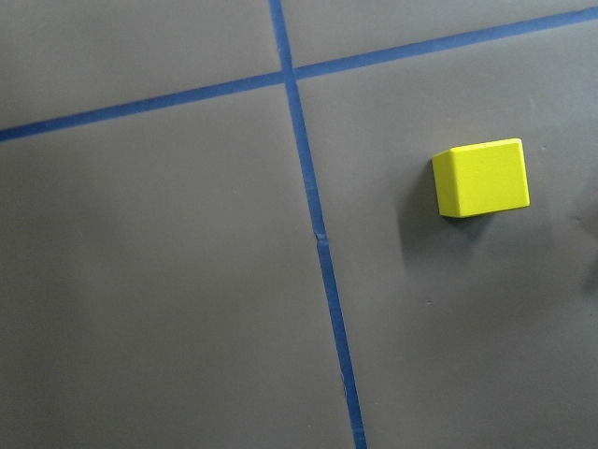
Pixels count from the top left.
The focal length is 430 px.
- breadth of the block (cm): 6.6
